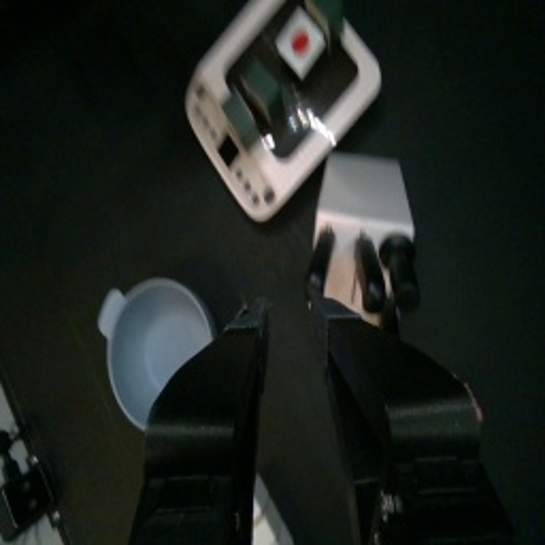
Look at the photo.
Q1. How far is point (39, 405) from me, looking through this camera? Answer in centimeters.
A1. Close to 43.3 centimeters.

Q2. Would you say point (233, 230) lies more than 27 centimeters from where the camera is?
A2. Yes.

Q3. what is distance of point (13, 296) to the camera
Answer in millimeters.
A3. It's about 461 millimeters away.

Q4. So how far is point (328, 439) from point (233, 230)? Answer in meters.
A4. They're about 0.205 meters apart.

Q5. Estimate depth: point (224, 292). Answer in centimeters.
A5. It's about 39.3 centimeters away.

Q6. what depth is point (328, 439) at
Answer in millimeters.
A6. 351 millimeters.

